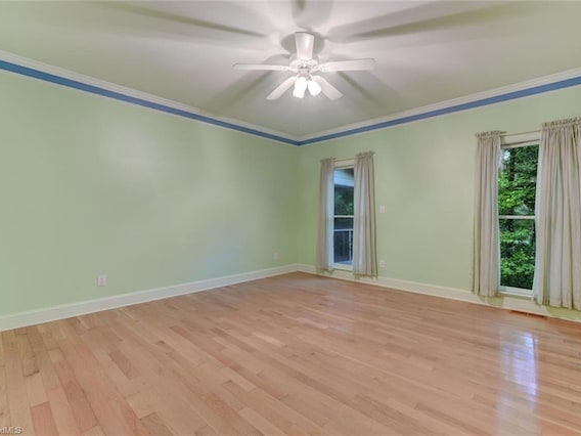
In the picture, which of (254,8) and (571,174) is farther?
(571,174)

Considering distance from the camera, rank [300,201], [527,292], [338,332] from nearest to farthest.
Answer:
[338,332]
[527,292]
[300,201]

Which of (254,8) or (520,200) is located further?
(520,200)

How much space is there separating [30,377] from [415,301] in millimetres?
3803

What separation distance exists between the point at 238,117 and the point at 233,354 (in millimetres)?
3491

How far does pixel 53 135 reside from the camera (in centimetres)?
308

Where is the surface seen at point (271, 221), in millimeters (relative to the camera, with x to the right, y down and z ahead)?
(-335, 68, 5229)

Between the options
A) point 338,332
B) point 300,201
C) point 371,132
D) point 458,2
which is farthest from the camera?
point 300,201

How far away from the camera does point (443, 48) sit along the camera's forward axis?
250 centimetres

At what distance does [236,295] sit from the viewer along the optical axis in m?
3.96

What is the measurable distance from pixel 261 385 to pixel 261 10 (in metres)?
2.68

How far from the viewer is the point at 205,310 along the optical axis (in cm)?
334

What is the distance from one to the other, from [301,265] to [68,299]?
3.62 metres

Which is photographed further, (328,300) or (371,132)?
(371,132)

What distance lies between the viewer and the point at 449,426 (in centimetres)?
145

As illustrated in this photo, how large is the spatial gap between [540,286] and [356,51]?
3.20 m

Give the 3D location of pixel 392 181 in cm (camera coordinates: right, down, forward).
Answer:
(161, -57, 430)

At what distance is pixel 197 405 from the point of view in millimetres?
1683

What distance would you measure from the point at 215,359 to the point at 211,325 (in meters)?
0.71

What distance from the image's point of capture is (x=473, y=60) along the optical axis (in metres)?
2.68

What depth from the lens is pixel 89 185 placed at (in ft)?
10.8

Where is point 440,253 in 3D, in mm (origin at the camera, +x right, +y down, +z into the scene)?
(2119, 498, 3814)

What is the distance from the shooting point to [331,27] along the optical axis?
2266 millimetres
